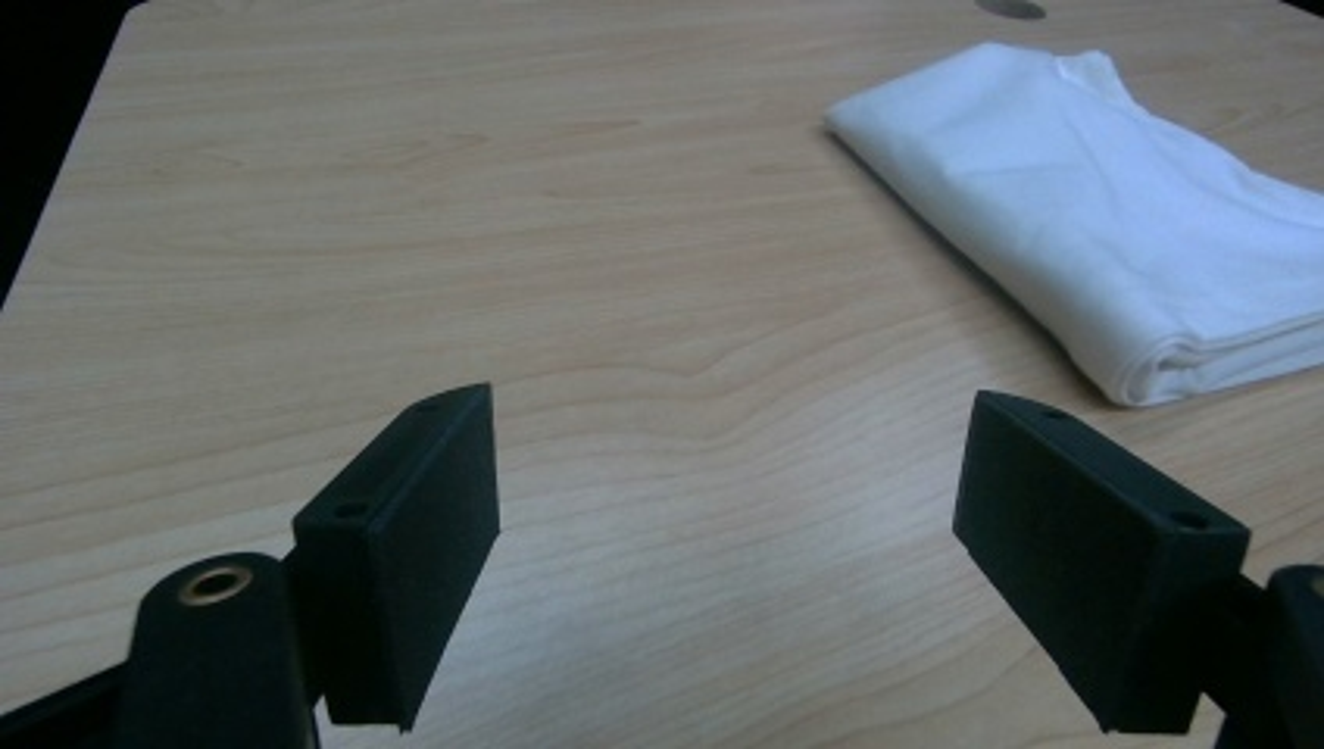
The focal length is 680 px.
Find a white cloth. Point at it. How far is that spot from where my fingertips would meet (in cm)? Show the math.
Where the fingertips would meet: pixel (723, 414), depth ~ 11.2 cm
White cloth: pixel (1125, 220), depth ~ 24.4 cm
Forward = object depth - fingertip depth = 24.4 - 11.2 = 13.2 cm
Right of the fingertips ~ 16.0 cm
Down from the fingertips ~ -6.3 cm
Straight-line distance = sqrt(forward**2 + right**2 + down**2) = sqrt(13.2**2 + 16.0**2 + (-6.3)**2) = 21.7 cm
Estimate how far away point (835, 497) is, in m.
0.186
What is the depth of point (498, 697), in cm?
14.6
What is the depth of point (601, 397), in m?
0.205
